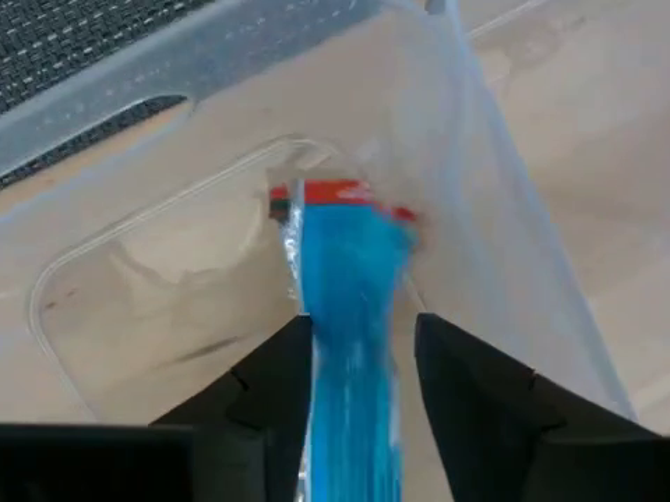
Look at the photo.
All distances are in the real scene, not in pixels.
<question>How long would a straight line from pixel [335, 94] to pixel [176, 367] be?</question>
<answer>About 4.1 inches.</answer>
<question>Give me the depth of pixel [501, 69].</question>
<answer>About 6.1 inches.</answer>
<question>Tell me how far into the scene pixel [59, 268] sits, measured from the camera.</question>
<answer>About 5.6 inches.</answer>
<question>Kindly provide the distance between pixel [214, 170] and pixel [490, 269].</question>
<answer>About 3.9 inches.</answer>
